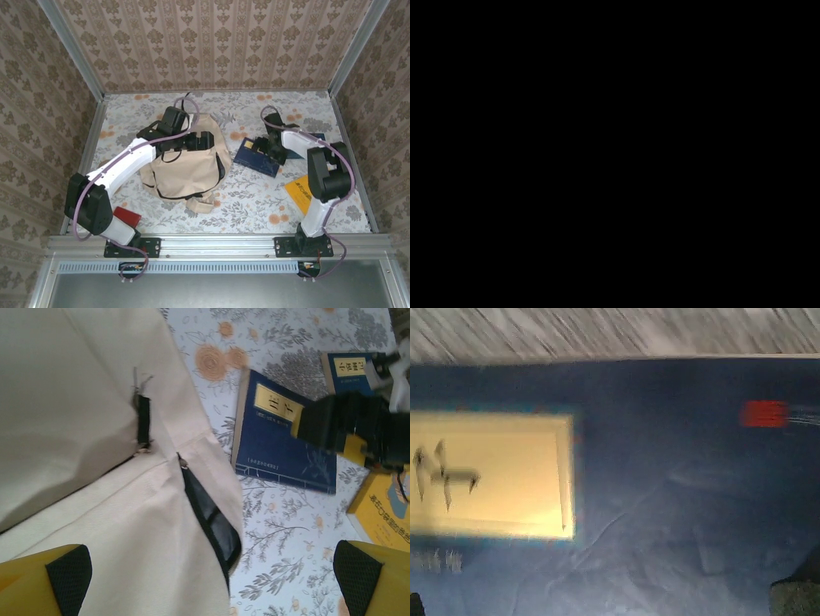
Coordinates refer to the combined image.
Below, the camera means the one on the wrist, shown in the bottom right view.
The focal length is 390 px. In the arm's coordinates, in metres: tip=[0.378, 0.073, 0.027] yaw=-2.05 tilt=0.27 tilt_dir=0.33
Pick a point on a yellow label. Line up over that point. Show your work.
Yellow label: pixel (430, 475)
Where the gripper would land: (616, 578)
Offset right in the image: about -0.051 m
Offset up in the image: about 0.028 m
Image right, in the arm's axes = (cos(yaw), sin(yaw)) = (cos(-2.05), sin(-2.05)) = (-0.461, -0.887)
Image up, in the arm's axes = (-sin(yaw), cos(yaw)) = (0.887, -0.461)
Move = offset right * image right + offset up * image up = -0.051 * (-0.461, -0.887) + 0.028 * (0.887, -0.461) = (0.048, 0.032) m
New position = tip + move = (0.378, 0.073) + (0.048, 0.032) = (0.426, 0.105) m
Distance to move = sqrt(0.048^2 + 0.032^2) = 0.058 m
Lined up before the move (within 0.02 m)? 0.058 >= 0.02, so no
